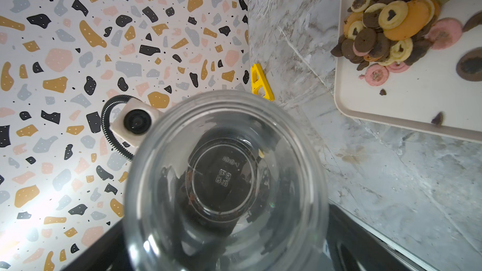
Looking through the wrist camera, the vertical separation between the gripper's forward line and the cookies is 8.1 cm up.
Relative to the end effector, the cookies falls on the right.
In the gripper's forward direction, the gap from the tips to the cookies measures 18.8 cm.
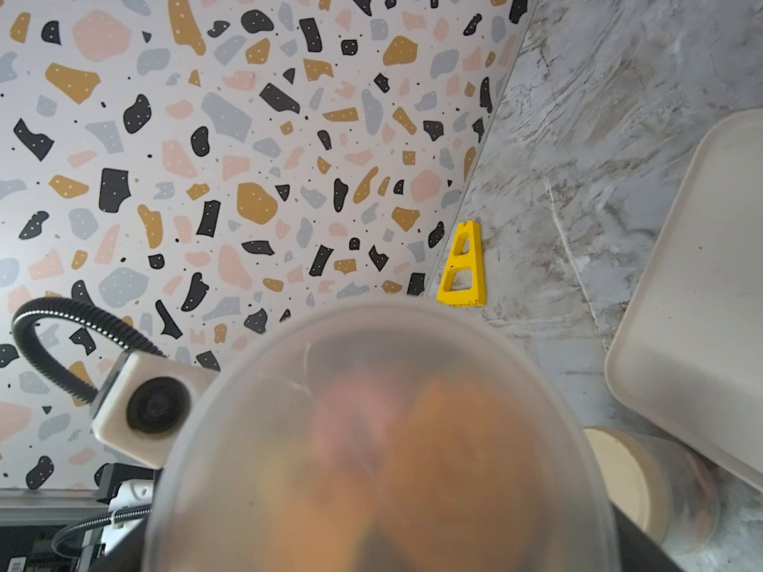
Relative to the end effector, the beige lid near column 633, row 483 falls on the right.
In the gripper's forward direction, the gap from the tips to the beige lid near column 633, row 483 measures 13.5 cm.
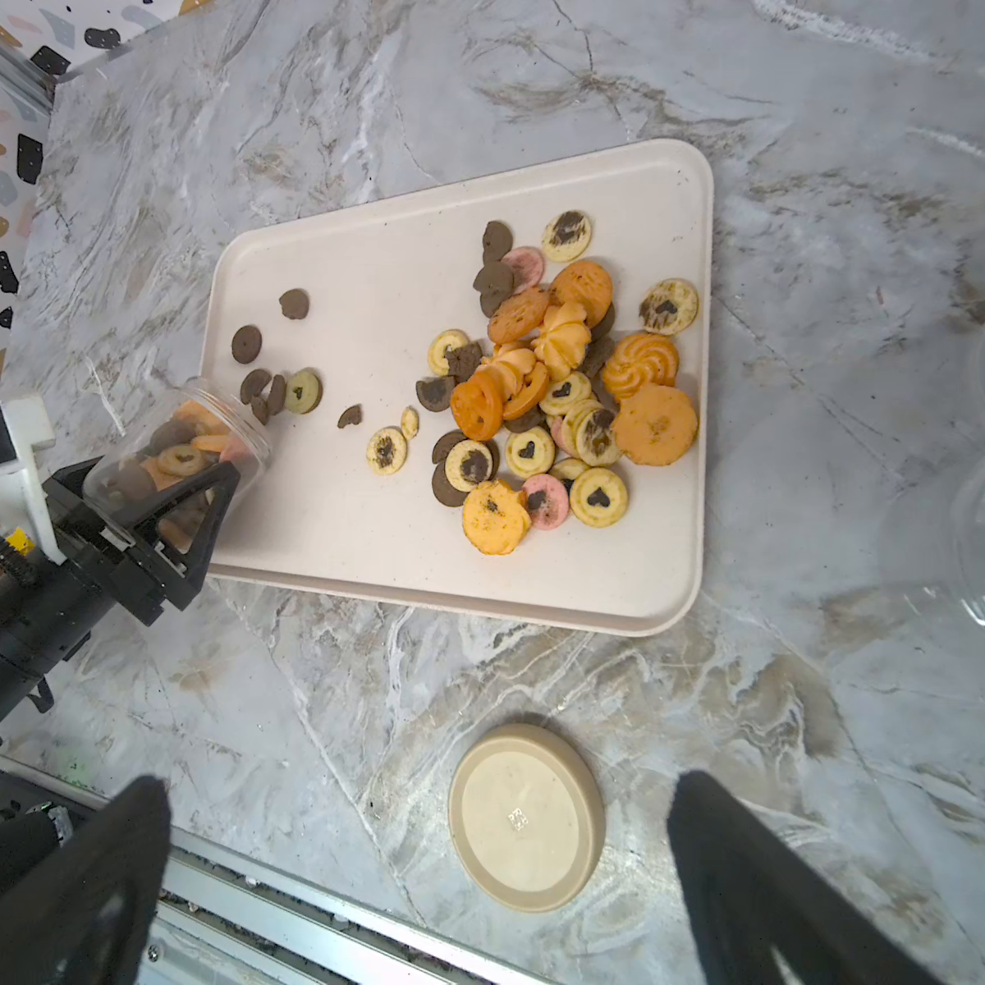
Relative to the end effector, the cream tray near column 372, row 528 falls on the left.
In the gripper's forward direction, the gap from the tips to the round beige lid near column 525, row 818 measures 12.4 cm.
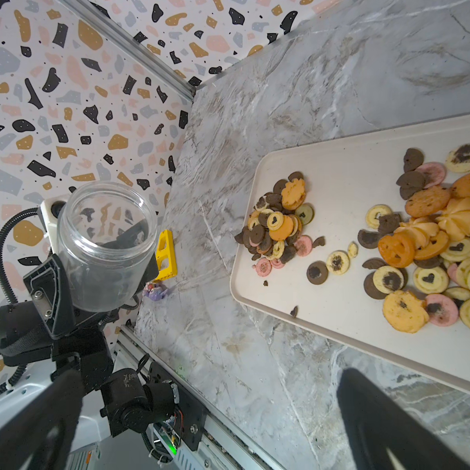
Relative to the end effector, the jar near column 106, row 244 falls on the left.
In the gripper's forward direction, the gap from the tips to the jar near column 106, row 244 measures 13.2 cm.
